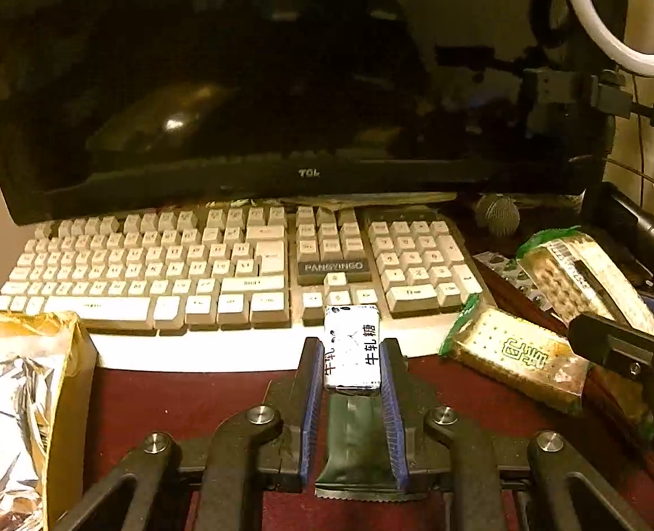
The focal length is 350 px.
**Could you estimate how far point column 300, row 263 is from the camera?**
0.274 m

**Find the depth of point column 401, row 264.**
0.276 m

**Depth reading at point column 363, row 440?**
0.166 m

